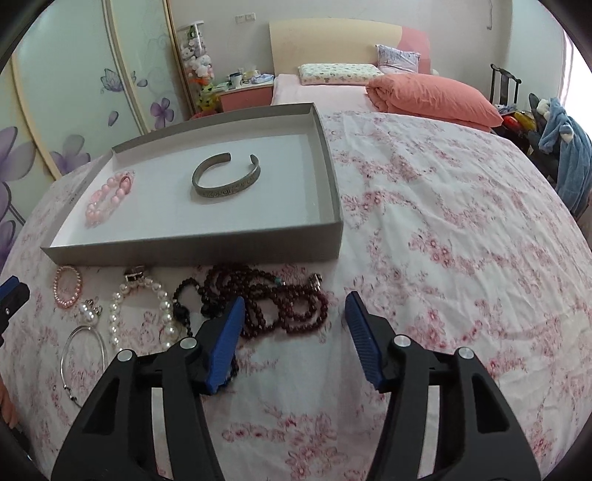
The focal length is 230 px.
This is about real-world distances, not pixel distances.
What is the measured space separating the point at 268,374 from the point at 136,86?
178.4 cm

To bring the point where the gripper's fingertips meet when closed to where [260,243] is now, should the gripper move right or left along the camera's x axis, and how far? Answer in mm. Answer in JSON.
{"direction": "left", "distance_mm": 21}

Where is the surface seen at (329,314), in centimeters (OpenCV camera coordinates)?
(1.9, 4.1, 12.1)

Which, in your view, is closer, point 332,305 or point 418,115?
point 332,305

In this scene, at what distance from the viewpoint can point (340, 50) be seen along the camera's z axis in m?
1.435

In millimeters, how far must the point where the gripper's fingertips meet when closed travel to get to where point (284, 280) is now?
16

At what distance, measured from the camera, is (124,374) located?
2.00 inches

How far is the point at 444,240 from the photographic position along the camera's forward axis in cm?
14.5

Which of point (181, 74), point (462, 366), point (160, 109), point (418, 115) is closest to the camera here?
point (462, 366)

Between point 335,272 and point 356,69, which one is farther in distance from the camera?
point 356,69

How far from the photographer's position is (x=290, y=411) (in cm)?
9.0

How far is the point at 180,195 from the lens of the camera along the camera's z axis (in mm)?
199

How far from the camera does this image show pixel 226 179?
0.206 meters

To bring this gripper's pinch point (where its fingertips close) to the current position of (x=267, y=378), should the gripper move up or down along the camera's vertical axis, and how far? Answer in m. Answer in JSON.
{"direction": "down", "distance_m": 0.035}

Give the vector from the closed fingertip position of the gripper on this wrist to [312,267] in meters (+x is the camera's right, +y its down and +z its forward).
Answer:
(0.010, -0.020, 0.012)

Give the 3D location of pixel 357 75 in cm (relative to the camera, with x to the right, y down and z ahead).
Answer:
(44.7, -119.5, 130.2)

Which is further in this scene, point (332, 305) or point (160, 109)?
point (160, 109)

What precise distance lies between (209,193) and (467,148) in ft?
1.093

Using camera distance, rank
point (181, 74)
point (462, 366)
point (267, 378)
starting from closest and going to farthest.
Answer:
1. point (462, 366)
2. point (267, 378)
3. point (181, 74)

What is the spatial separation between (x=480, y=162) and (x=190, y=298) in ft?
1.138

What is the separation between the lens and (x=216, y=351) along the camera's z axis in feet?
0.248

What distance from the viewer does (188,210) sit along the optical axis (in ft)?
0.602

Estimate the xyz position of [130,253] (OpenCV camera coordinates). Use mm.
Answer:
(-118, 9, 132)

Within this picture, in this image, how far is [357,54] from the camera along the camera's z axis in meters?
1.444

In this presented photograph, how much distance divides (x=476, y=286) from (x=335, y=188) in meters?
0.119

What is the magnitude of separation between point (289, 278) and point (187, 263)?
70 mm

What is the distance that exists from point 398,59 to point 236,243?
2.167 metres
